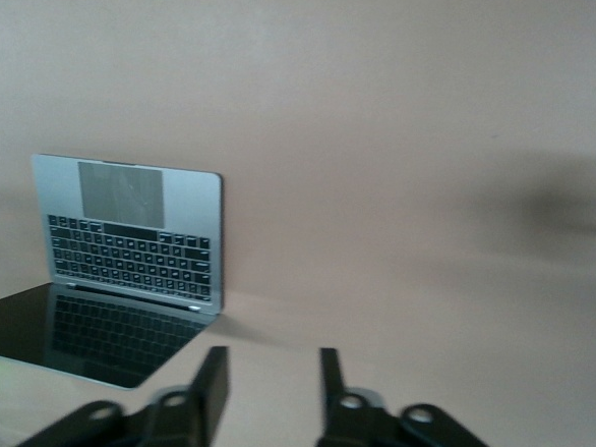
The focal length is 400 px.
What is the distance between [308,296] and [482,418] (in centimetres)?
29.6

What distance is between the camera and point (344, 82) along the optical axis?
460 mm

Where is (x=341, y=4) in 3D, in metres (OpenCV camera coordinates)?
(0.048, -0.244, 0.438)

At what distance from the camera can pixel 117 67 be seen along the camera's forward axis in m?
0.521

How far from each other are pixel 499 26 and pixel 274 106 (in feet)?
0.856

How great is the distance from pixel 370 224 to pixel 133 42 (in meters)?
0.384

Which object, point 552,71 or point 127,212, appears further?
point 127,212

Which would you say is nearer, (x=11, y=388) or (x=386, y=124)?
(x=386, y=124)

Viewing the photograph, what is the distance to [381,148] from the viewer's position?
0.471 meters

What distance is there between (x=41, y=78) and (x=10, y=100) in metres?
0.066

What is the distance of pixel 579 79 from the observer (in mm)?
406

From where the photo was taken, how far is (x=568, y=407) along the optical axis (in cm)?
50.7

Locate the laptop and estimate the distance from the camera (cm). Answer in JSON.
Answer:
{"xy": [126, 244], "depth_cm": 58.6}

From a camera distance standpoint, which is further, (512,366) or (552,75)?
(512,366)

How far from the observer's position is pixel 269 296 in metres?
0.563

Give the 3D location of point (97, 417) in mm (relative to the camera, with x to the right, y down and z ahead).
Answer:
(-54, 52, 105)

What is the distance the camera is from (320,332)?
56.0cm

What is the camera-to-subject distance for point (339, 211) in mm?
504
